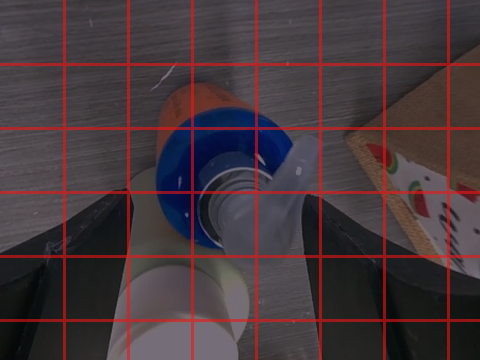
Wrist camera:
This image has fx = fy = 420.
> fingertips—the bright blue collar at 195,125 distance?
About 2.8 cm.
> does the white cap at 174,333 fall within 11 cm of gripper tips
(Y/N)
Y.
